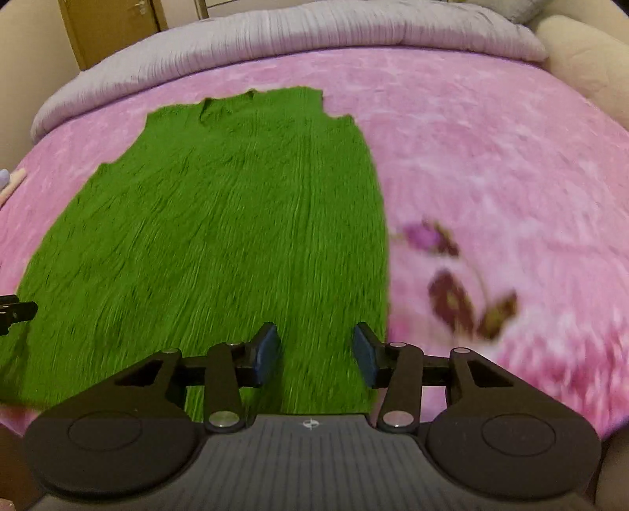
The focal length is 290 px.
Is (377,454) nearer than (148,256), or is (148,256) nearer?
(377,454)

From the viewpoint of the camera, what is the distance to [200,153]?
31.5 centimetres

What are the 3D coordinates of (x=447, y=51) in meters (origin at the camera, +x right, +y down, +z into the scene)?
(0.409, -0.657, 0.643)

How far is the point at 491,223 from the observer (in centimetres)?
21.5

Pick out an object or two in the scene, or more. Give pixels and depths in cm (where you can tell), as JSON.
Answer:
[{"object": "grey striped duvet", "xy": [307, 39], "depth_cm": 64.8}, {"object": "wooden door", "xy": [109, 27]}, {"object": "cream cushion", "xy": [586, 66]}]

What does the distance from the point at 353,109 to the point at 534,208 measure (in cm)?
29.1

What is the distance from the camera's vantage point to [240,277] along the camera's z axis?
0.618 ft

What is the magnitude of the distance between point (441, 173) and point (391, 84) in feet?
1.02

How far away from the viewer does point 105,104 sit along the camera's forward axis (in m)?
0.71

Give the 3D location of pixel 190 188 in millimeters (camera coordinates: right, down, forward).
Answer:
(-121, -78, 266)

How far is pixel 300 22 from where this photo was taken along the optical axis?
62.9 cm

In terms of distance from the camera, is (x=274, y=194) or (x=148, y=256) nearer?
(x=148, y=256)

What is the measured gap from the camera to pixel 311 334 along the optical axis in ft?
0.52

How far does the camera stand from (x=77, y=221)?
273mm

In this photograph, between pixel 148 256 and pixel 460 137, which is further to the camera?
pixel 460 137

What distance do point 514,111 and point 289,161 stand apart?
17.08 inches

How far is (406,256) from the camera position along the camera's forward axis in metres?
0.20

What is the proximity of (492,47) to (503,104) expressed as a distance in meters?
0.52
